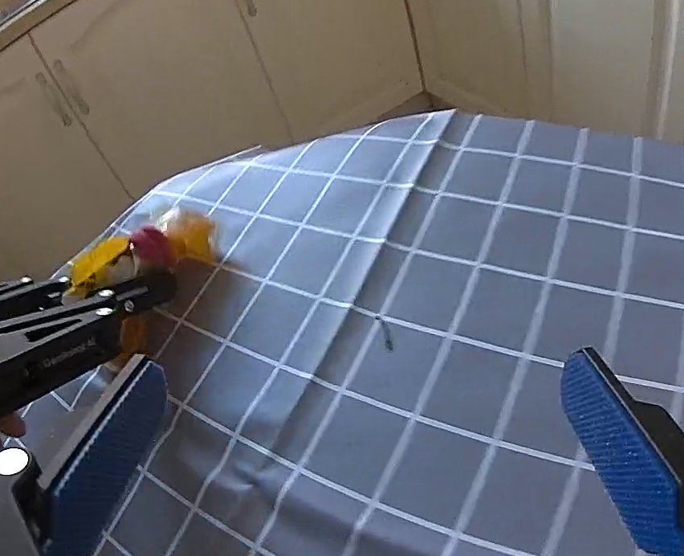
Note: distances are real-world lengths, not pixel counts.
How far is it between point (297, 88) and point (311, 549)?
3.834 ft

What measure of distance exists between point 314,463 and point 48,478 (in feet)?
0.438

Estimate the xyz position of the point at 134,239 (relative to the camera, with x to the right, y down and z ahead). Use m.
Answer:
(-0.109, -0.018, 0.244)

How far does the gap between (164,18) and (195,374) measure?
0.941 m

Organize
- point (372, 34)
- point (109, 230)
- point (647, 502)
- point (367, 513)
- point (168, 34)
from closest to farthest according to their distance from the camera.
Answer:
point (647, 502), point (367, 513), point (109, 230), point (168, 34), point (372, 34)

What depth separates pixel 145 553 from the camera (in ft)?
0.604

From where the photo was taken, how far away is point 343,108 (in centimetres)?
129.2

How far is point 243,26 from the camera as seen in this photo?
100.3 cm

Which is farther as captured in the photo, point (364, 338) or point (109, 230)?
point (109, 230)

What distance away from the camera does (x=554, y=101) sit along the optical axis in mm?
962

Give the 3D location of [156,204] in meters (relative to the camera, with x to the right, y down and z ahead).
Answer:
(-0.130, -0.049, 0.328)

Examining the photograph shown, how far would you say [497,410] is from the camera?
18.5 cm

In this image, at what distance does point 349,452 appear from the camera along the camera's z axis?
192 mm

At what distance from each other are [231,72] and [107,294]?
38.89 inches

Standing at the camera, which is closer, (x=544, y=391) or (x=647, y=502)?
(x=647, y=502)

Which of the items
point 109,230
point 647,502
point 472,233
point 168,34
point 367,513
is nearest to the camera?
point 647,502

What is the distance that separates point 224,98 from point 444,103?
65.0 cm

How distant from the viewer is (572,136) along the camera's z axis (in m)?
0.258

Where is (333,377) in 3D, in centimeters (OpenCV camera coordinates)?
(-0.4, 4.3, 21.5)

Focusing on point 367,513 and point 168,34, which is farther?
point 168,34

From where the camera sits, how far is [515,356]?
7.69 inches

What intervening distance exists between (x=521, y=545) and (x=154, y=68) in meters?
1.084

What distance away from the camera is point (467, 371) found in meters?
0.198
